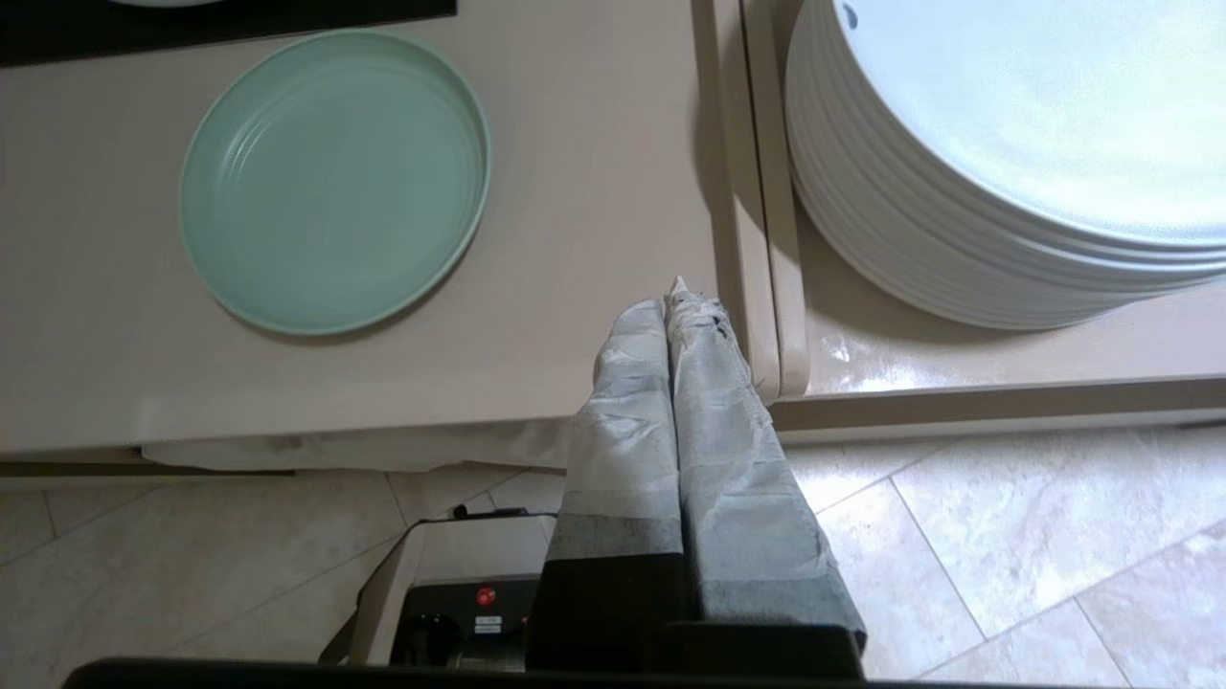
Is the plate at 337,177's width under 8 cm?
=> no
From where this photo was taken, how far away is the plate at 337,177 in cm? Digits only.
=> 36.1
